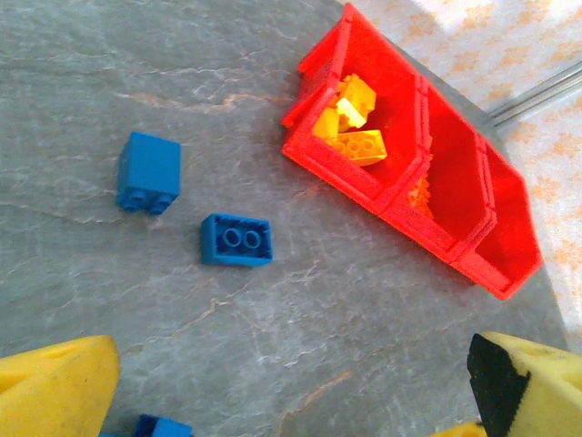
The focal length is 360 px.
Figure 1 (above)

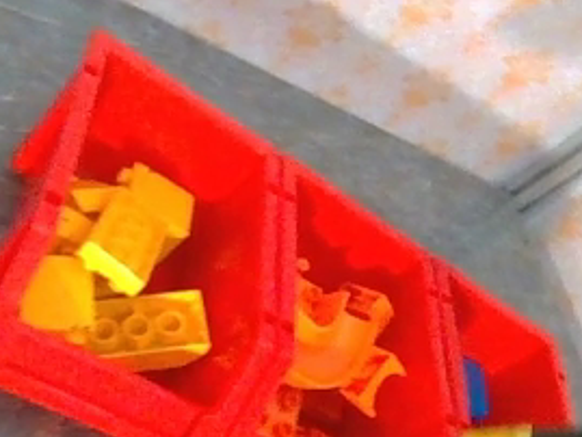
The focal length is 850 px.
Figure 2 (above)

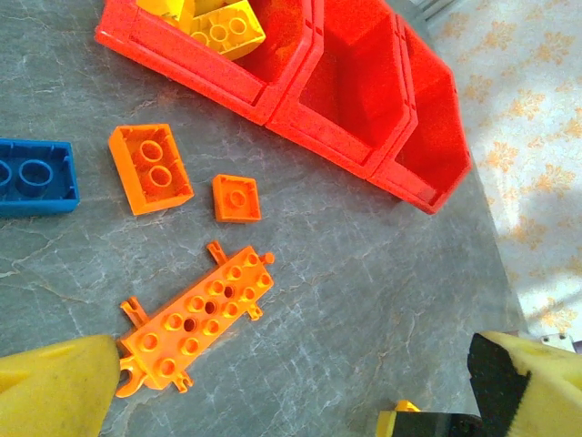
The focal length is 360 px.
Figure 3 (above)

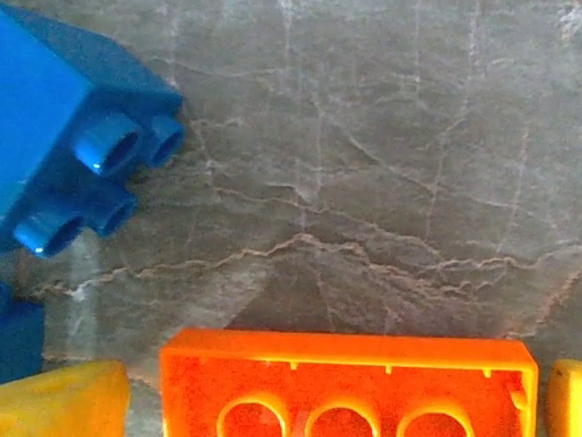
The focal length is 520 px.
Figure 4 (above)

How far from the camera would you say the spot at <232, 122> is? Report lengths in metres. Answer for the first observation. Around 0.319 m.
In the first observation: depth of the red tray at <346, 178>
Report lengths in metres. About 0.330 m from the camera.
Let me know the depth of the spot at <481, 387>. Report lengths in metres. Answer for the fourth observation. Estimated at 0.093 m.
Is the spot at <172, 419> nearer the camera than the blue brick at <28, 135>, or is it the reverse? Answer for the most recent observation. The nearer one is the blue brick at <28, 135>.
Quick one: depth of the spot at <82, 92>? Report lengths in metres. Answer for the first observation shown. 0.245 m from the camera.
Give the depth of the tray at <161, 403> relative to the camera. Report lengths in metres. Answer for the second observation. It's 0.359 m away.
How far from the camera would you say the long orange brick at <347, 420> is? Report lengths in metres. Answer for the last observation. I'd say 0.098 m.
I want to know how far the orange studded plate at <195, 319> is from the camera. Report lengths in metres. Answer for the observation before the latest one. The depth is 0.201 m.
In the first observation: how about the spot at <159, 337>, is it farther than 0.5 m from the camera no
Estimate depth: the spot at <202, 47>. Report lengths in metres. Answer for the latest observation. Around 0.097 m.
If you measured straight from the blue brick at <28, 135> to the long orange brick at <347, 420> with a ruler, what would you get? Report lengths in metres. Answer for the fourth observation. Straight line: 0.072 m.
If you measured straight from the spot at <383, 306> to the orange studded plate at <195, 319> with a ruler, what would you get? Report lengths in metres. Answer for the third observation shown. My estimate is 0.207 m.
